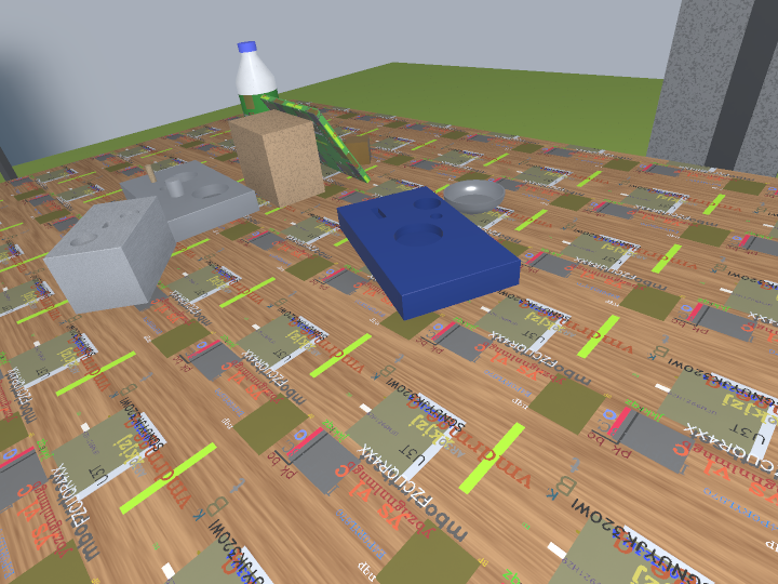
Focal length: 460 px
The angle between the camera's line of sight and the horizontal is 35°.
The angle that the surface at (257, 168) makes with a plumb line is 0°.
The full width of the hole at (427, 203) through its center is 3.4 cm.
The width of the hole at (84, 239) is 2.6 cm.
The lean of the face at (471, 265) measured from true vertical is 90°.
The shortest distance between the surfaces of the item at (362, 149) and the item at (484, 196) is 20.2 cm.
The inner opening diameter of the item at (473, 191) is 7.6 cm.
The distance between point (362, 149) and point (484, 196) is 24.6 cm.
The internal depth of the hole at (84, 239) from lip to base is 0.7 cm.
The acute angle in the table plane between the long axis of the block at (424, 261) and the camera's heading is 17°.
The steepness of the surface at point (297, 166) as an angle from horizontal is 90°.
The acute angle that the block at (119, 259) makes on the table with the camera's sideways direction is 82°.
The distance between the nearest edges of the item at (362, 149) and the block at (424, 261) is 20.1 cm.
